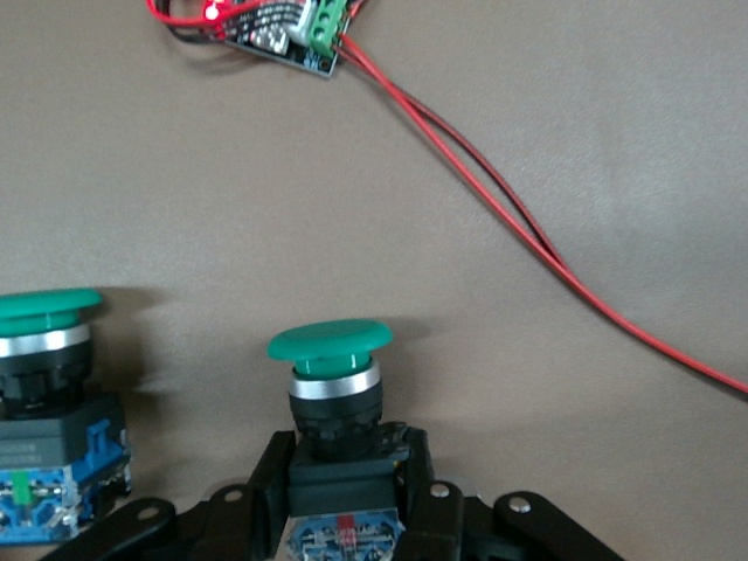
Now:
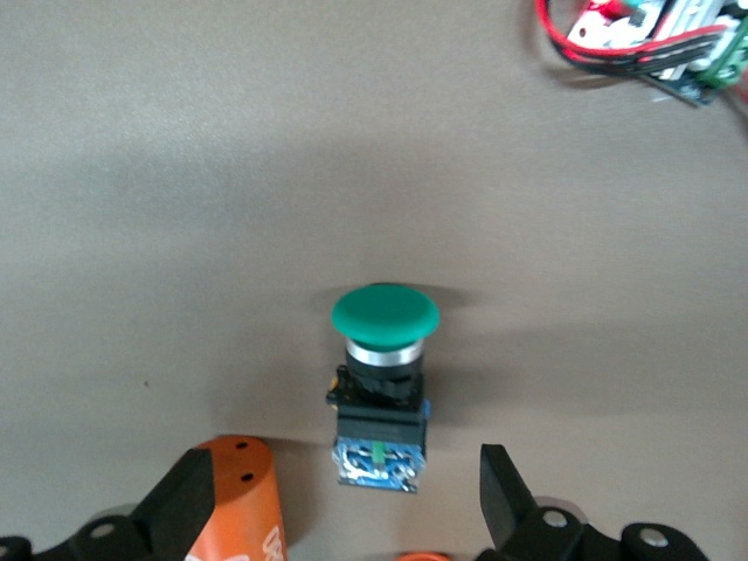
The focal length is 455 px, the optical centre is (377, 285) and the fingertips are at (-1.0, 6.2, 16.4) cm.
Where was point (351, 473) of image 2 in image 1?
out of view
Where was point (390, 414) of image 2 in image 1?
[24, 426]
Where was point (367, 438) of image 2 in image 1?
[3, 468]
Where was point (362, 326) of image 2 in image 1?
out of view
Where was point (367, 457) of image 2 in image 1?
[7, 498]
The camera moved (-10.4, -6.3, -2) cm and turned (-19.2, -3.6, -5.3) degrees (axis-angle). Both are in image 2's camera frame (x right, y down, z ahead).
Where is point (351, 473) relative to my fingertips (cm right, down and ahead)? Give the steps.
Same point in image 1: out of view, so can't triangulate
Estimated depth ≈ 18.3 cm
Right of the camera = (x - centre x) * depth / focal length = (351 - 377) * 18.3 / 455 = -1.0 cm
Down from the camera = (y - centre y) * depth / focal length = (473 - 285) * 18.3 / 455 = 7.6 cm
From the fingertips = (right, down, depth) - fingertips = (-1.0, 7.6, 18.3) - (-1.0, 6.2, 16.4) = (0.0, 1.4, 1.9) cm
If I closed now, would that point be between the fingertips? no
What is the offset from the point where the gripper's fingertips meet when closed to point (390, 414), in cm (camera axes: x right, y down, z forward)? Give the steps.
Same point in image 1: (24, 426)
Lens distortion: small
With the camera's turn undone = (24, 426) rotated by (19.2, 3.6, 5.3) degrees = (74, 238)
Shift in x = 74 - 390 = -316 px
Pixels from centre = 74 - 377 = -303 px
Depth = (focal length * move right - pixels from centre * move ahead) / shift = (455 * (-10.4) - (-303) * (-2)) / (-316) = (-4732 - 606) / (-316) = -5338 / (-316) = 16.9 cm
Right of the camera = (x - centre x) * depth / focal length = (390 - 377) * 16.9 / 455 = 0.5 cm
Down from the camera = (y - centre y) * depth / focal length = (414 - 285) * 16.9 / 455 = 4.8 cm
From the fingertips = (right, down, depth) - fingertips = (0.5, 4.8, 16.9) - (-1.0, 6.2, 16.4) = (1.5, -1.4, 0.5) cm
If I closed now, would that point be between the fingertips? maybe
